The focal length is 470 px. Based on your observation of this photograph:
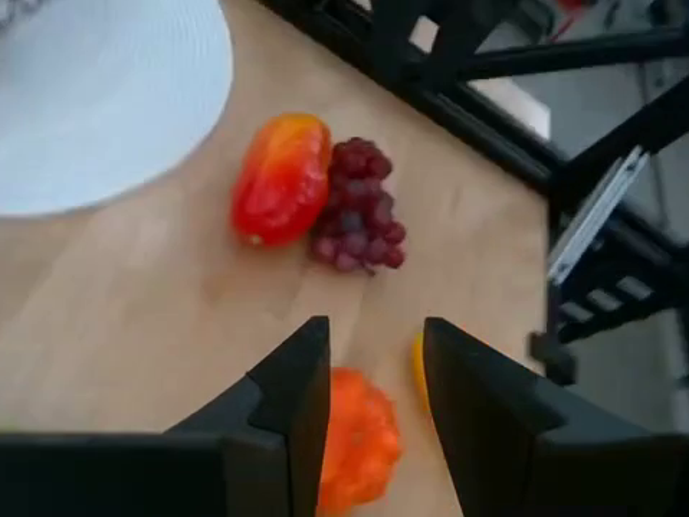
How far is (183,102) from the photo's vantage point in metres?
0.35

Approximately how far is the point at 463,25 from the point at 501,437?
19.7cm

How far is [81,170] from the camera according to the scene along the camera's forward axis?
0.951 feet

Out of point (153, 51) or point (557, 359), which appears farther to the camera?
point (557, 359)

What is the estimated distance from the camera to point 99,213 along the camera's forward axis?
28.5 cm

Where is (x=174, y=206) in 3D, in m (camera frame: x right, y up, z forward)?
(-0.116, 0.035, 0.313)

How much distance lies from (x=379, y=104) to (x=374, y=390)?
315mm

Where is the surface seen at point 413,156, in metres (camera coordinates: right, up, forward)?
(0.068, 0.101, 0.463)

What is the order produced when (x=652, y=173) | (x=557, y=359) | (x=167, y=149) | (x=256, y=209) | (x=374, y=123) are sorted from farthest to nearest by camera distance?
(x=652, y=173) → (x=374, y=123) → (x=557, y=359) → (x=167, y=149) → (x=256, y=209)

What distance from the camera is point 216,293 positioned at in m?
0.30

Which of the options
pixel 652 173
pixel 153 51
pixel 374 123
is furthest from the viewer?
pixel 652 173

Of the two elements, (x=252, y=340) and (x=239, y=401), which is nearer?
(x=239, y=401)

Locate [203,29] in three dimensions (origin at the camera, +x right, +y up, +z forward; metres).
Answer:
(-0.121, 0.196, 0.395)

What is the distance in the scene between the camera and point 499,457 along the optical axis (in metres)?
0.07

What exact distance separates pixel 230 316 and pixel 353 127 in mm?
228

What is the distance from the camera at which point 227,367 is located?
28.2 centimetres

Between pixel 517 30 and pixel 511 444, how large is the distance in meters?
3.37

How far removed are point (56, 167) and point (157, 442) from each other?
306 mm

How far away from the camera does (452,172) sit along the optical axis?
483 mm

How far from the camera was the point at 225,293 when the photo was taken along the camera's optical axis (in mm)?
303

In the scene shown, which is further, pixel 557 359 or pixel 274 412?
pixel 557 359

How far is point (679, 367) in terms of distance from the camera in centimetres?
206.4

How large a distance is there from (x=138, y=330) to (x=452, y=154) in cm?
36.2
